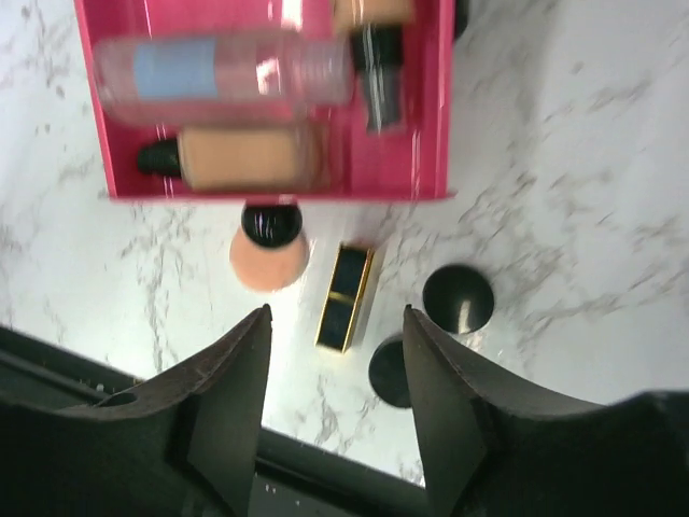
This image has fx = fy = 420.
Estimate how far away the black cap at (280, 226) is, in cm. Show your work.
Actual span ≈ 2.9 cm
Endpoints: (242, 227), (302, 226)
Apparent span = sqrt((302 - 242)^2 + (227 - 226)^2) = 60 px
Depth = focal length * actual span / apparent span = 420 * 2.9 / 60 = 20.3 cm
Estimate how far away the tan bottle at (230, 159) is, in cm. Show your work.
Actual span ≈ 2.8 cm
Endpoints: (229, 128), (231, 189)
Apparent span = sqrt((231 - 229)^2 + (189 - 128)^2) = 61 px
Depth = focal length * actual span / apparent span = 420 * 2.8 / 61 = 19.3 cm
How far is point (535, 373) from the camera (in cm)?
28.5
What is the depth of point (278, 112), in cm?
18.6
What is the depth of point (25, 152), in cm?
37.8
